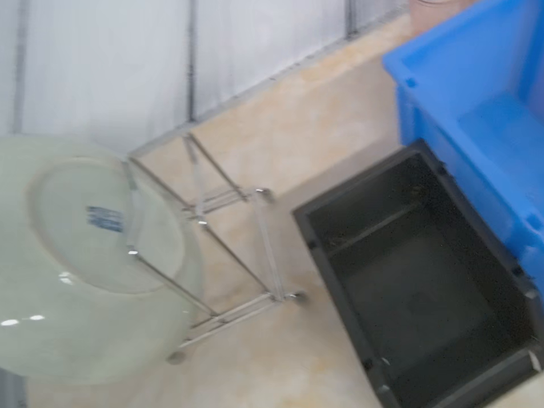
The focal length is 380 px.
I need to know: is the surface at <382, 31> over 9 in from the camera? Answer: Yes.
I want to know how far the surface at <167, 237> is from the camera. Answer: Roughly 11.8 in.
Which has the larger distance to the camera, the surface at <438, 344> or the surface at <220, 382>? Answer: The surface at <220, 382>.
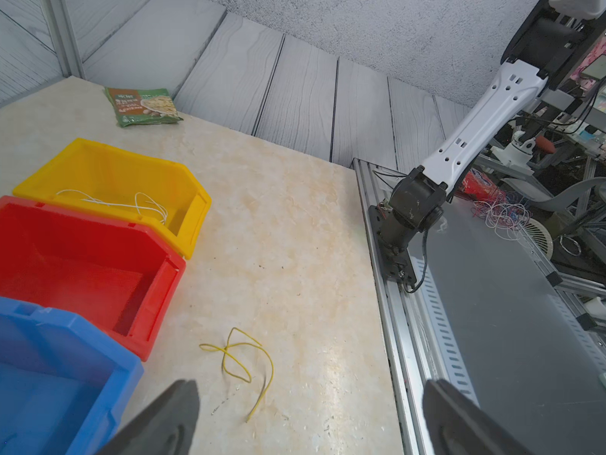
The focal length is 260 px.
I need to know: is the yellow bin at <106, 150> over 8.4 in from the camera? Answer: Yes.
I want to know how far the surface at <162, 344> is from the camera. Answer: Roughly 11.1 in.
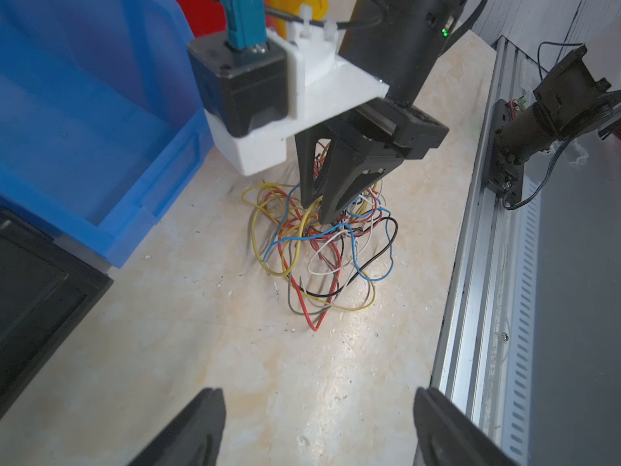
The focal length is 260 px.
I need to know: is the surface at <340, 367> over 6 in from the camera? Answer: Yes.
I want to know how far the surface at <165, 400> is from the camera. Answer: Roughly 7.6 in.
